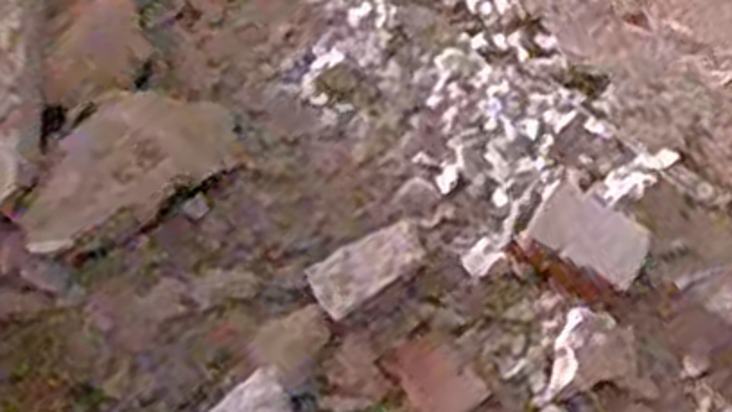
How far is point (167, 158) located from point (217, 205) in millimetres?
45

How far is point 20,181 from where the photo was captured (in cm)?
68.1

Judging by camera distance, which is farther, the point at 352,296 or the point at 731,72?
the point at 352,296

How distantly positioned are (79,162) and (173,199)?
58 mm

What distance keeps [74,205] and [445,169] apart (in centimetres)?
20.8

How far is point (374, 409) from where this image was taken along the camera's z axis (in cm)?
68.4

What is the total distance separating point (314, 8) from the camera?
751mm

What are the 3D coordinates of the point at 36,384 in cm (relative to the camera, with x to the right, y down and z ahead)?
(-17.8, 9.7, 69.6)

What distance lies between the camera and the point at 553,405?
67.7 cm

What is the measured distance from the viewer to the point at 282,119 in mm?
739

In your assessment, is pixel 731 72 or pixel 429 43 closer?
pixel 731 72

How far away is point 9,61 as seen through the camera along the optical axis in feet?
2.245

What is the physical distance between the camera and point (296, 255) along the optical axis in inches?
28.35

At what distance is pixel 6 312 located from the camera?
2.314 ft

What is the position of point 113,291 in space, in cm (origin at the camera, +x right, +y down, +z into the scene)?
(-14.0, 4.8, 71.0)

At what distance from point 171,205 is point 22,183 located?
0.082m

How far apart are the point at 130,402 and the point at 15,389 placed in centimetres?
6.1

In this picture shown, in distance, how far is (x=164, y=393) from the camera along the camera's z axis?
0.698 m

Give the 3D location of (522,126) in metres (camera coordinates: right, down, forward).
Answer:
(0.093, -0.047, 0.720)

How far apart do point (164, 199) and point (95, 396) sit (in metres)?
0.114

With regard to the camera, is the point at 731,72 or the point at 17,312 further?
the point at 17,312
